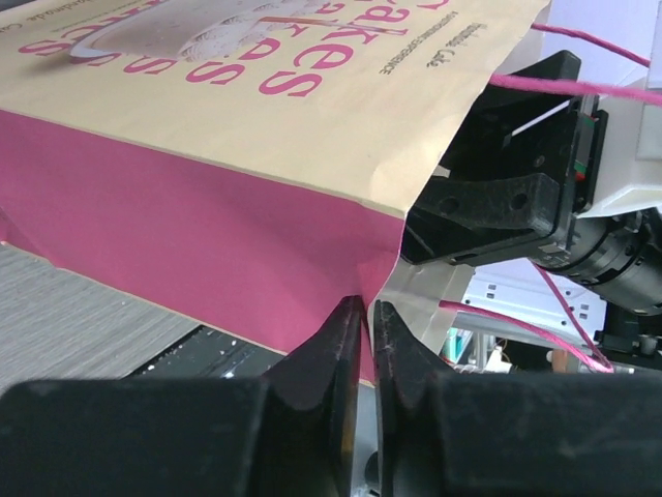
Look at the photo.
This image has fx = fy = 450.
- Measure how far the paper bag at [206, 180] is from the gripper's fingertips. Answer in meters. Roughly is fine. Answer in a sentence.
- I'd put it at 0.06 metres.
